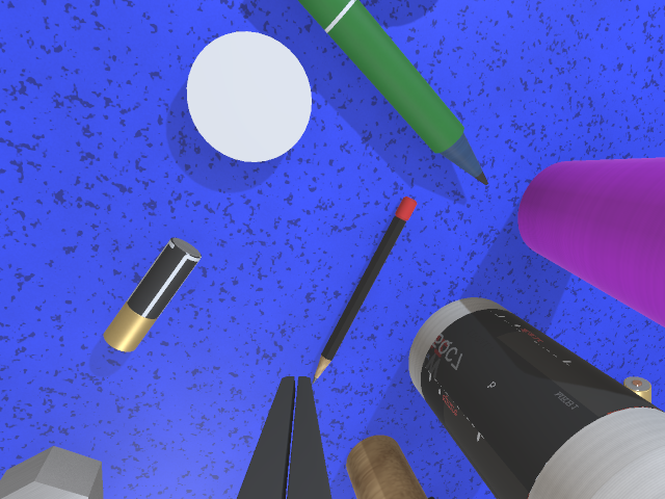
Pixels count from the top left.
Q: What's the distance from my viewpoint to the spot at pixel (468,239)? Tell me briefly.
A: Approximately 20.9 centimetres.
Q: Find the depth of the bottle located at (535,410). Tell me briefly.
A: Looks like 14.4 centimetres.
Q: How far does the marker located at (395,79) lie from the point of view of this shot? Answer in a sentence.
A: It's roughly 16.2 centimetres from the lens.
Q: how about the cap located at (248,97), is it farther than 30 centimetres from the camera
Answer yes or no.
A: no
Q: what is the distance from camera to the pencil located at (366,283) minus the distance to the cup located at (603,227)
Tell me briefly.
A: Estimated 3.7 centimetres.
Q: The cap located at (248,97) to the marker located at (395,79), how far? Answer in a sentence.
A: It's about 5.8 centimetres.
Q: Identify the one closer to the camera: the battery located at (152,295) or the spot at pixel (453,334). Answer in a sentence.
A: It looks like the battery located at (152,295) is nearer.
